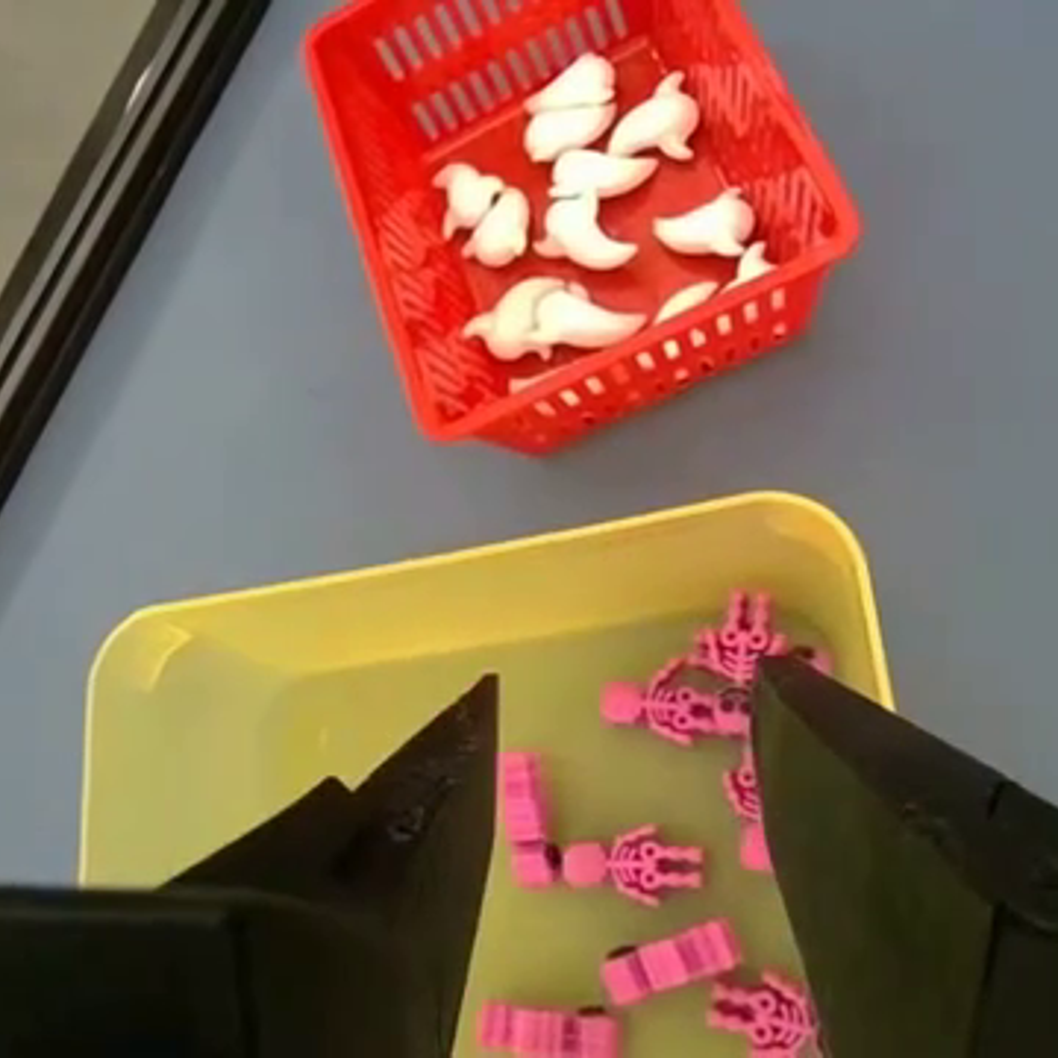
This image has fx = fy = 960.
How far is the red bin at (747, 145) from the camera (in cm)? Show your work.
Physical size ≈ 11.5 cm
Edges: (362, 255), (797, 110)
Size in the image = √((797 − 362)² + (255 − 110)²) = 459 px
Depth = focal length × physical size / size in the image = 960 × 11.5 / 459 = 24.1 cm
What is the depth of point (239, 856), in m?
0.063
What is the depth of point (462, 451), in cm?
29.4
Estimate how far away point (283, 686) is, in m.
0.284
